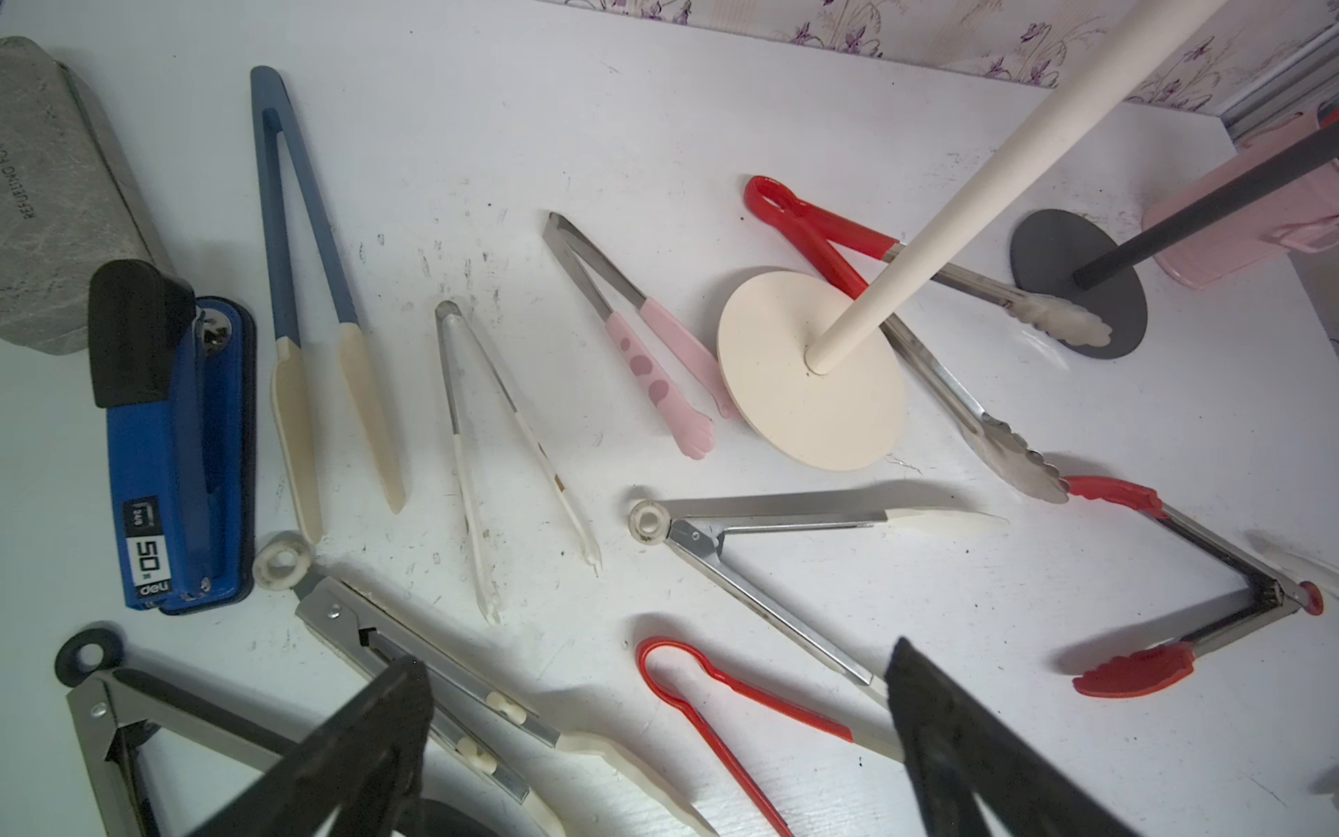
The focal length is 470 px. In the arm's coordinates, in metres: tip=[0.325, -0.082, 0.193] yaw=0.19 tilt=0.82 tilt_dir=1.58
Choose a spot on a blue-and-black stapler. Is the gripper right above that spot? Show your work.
Blue-and-black stapler: pixel (169, 341)
Going straight down, the gripper lands at: (601, 620)
Gap right in the image ≈ -0.206 m
Gap up in the image ≈ 0.117 m
Image right, in the arm's axes = (cos(yaw), sin(yaw)) = (cos(0.19), sin(0.19)) = (0.982, 0.189)
Image up, in the arm's axes = (-sin(yaw), cos(yaw)) = (-0.189, 0.982)
Move = gap right × image right + gap up × image up = -0.206 × (0.982, 0.189) + 0.117 × (-0.189, 0.982) = (-0.224, 0.076) m
Target = tip + move = (0.325, -0.082) + (-0.224, 0.076) = (0.101, -0.006) m
Distance to move = √((-0.224)² + 0.076²) = 0.237 m
Lined up (within 0.02 m)? 0.237 ≥ 0.02, so no
